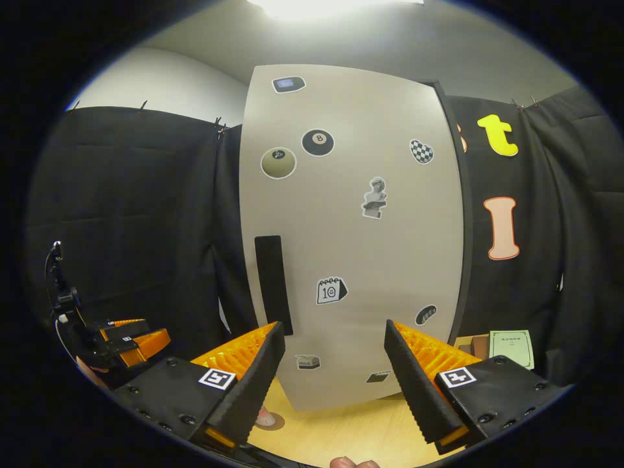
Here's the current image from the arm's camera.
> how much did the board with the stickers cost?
can't tell from a photo
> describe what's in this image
A wide-angle view past two black-and-orange gripper jaws shows a pale upright panel with assorted stickers and a black strip, with dark curtains behind it and a light wood-coloured surface below.
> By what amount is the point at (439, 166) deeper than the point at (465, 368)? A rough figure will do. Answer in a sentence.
My estimate is 239mm.
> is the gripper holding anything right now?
No, the jaws are open with nothing between them.
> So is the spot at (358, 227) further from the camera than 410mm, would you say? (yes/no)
No.
